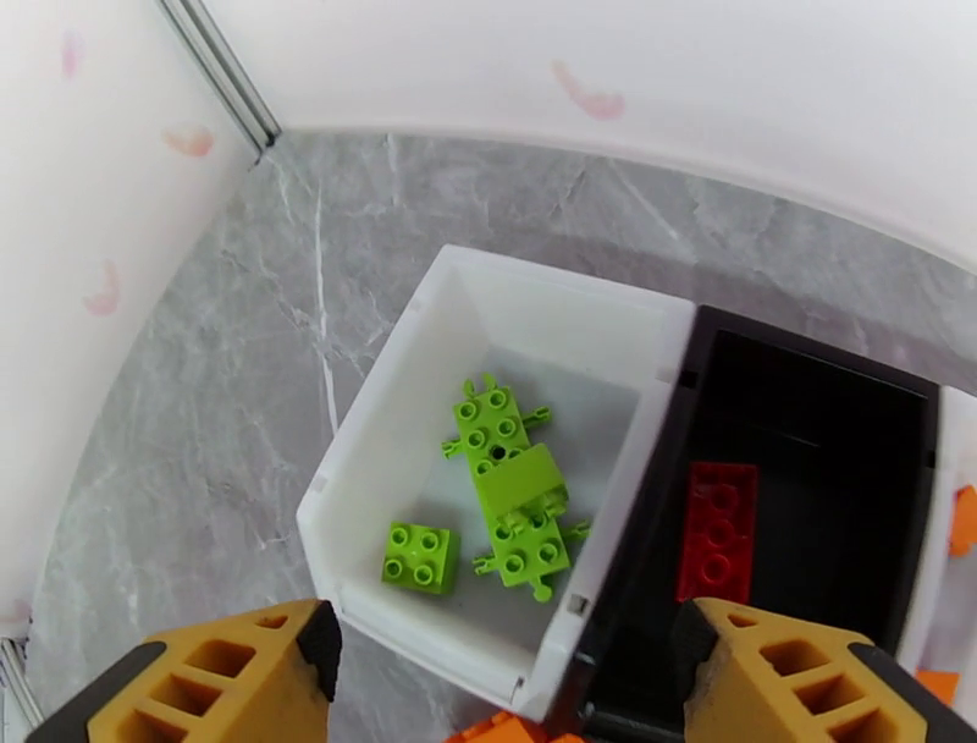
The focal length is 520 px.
(1) whats the distance to the lime green lego at column 421, row 552 from the gripper fingers
Report lengths in centimetres. Answer in a sentence.
Solution: The lime green lego at column 421, row 552 is 15.4 cm away.
(2) Along the approach axis, how far is the black container at column 835, row 427 ahead of the jaws (centimetres)? Tell me briefly.
Solution: Close to 10.9 cm.
(3) Sideways adjustment for the white container at column 585, row 346 (centimetres)? Tell me briefly.
Solution: Close to 3.8 cm right.
(4) Determine if the end effector, advanced 20 cm along its pointing direction, would still be short of the red lego at column 721, row 506. Return a boolean.
Solution: false
(5) What forward advance puts the fingertips level with the white container at column 585, row 346 (centimetres)? Tell me briefly.
Solution: 16.8 cm along the approach axis.
